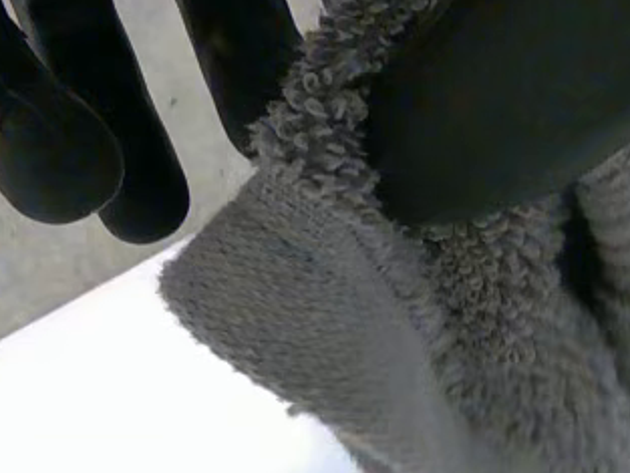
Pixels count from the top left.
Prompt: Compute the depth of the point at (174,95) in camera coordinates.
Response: roughly 605 mm

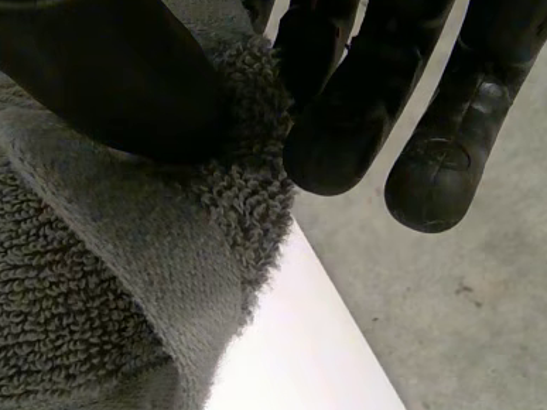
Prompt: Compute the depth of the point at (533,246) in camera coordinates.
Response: roughly 495 mm

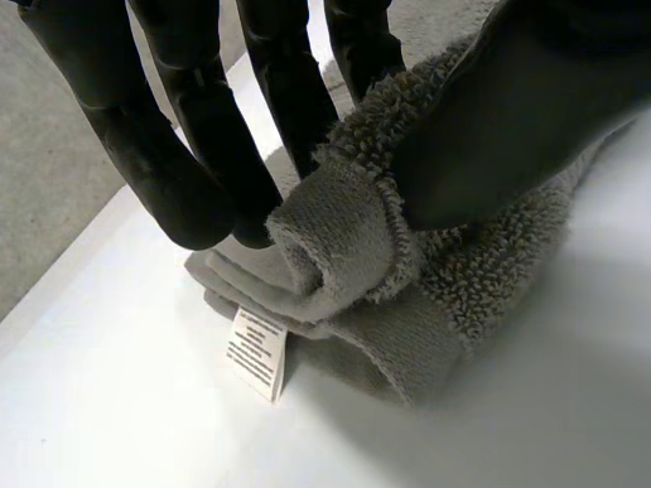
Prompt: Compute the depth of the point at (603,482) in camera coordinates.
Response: roughly 135 mm

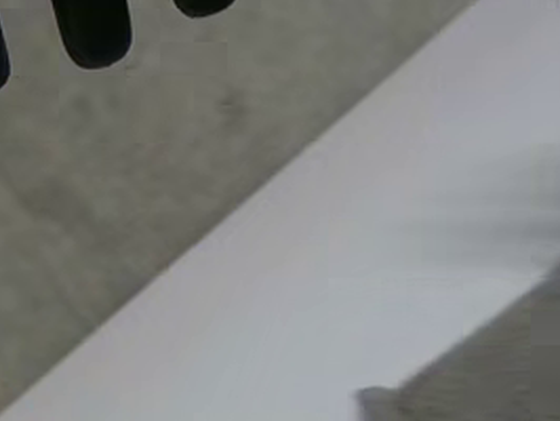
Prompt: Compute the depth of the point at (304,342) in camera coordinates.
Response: roughly 460 mm

